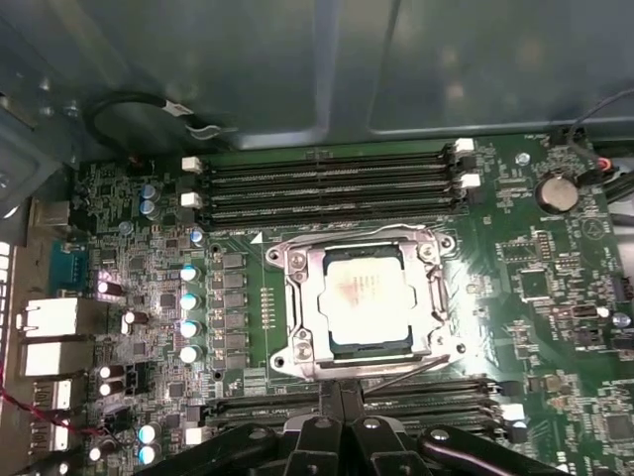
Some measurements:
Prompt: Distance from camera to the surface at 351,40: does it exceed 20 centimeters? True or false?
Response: False.

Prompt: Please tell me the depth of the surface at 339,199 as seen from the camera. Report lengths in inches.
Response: The depth is 8.6 inches.

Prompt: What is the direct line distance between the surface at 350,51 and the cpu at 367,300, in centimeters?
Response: My estimate is 11.7 centimeters.

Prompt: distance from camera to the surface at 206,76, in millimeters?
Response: Somewhere near 169 millimeters.

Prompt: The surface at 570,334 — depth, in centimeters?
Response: Roughly 20.6 centimeters.

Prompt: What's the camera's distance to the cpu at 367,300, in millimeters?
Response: Estimated at 203 millimeters.

